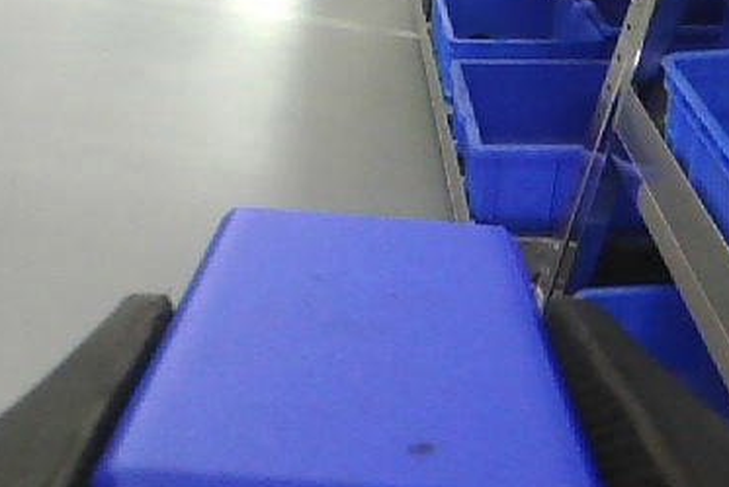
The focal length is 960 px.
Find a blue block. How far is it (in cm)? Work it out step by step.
Pixel: (348, 446)
Endpoints: (124, 418), (573, 418)
Apparent size = 573 - 124 = 449 px
True size ~ 4.2 cm
Depth = focal length * true size / apparent size = 960 * 4.2 / 449 = 9.0 cm
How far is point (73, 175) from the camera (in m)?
2.037
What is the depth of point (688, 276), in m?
1.124
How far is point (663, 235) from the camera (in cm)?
120.7
